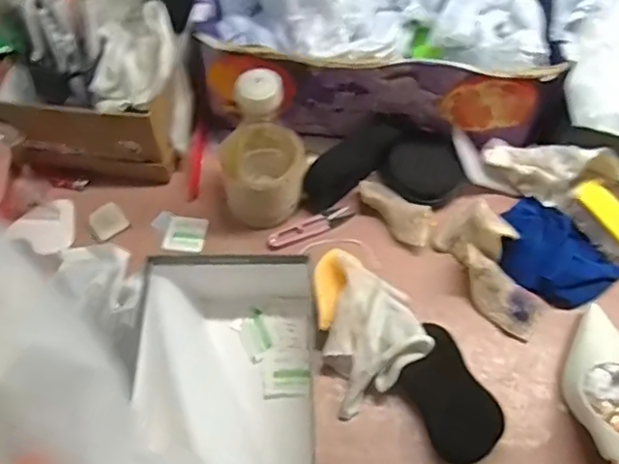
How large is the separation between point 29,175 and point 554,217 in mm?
596

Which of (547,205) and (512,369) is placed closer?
(512,369)

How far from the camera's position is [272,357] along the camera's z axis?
593 mm

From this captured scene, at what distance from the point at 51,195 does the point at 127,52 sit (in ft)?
0.618

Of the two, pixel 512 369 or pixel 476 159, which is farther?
pixel 476 159

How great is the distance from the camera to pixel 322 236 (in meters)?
0.673

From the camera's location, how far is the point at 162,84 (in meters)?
0.626

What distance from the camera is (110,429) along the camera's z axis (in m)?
0.311

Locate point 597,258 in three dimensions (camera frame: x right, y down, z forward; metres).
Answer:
(0.314, 0.029, 0.655)

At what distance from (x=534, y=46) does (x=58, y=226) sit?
55.7 cm

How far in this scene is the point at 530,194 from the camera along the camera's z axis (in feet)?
2.264

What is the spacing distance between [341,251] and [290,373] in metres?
0.139

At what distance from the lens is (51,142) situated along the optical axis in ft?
2.220

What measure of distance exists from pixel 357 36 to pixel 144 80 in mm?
245

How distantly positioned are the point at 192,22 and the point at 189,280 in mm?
280

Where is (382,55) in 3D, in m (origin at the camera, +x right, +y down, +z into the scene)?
(0.077, -0.187, 0.632)

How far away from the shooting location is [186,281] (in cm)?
59.4

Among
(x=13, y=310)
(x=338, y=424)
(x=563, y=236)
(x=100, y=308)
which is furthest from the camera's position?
(x=563, y=236)

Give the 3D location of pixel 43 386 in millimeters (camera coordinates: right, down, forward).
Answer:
(-134, 78, 297)

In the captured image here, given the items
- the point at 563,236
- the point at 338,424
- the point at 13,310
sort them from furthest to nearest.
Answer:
the point at 563,236 → the point at 338,424 → the point at 13,310

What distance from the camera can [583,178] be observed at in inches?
25.59

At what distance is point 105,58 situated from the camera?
673 mm

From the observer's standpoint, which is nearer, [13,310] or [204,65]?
[13,310]
